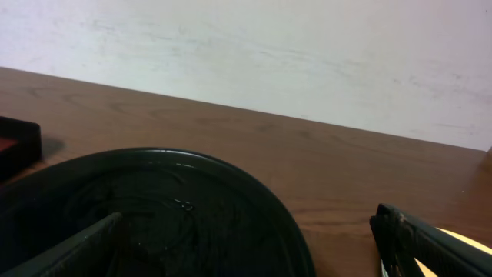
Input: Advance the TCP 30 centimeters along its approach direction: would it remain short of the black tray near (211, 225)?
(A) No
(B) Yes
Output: (A)
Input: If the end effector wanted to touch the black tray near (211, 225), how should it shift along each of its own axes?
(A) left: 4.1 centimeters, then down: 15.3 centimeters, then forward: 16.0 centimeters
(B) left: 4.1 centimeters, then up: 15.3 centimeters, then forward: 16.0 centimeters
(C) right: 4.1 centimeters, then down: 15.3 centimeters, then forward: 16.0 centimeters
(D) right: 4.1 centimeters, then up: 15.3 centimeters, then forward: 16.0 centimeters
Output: (A)
